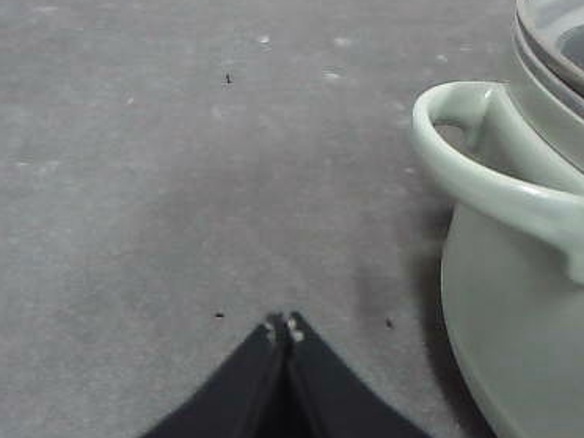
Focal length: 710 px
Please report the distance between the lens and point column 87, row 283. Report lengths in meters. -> Point column 87, row 283 has a depth from the camera of 0.321 meters.
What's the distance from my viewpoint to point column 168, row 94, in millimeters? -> Looking through the camera, point column 168, row 94 is about 483 millimeters away.
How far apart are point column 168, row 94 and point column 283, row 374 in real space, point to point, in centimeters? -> The estimated distance from point column 283, row 374 to point column 168, row 94 is 39.6 centimeters.
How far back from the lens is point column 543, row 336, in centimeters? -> The z-distance from the camera to point column 543, row 336 is 21.0 centimeters.
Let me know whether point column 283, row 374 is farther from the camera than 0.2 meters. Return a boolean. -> false
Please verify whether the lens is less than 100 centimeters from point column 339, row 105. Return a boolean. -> true
